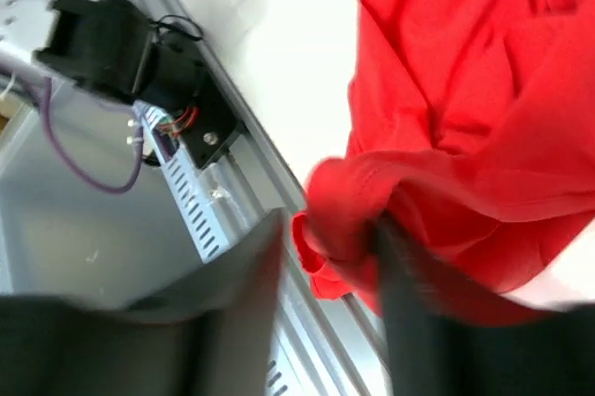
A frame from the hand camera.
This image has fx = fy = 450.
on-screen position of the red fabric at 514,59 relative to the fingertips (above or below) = above
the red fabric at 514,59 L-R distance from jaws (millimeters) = 116 right
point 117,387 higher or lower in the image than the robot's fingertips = lower
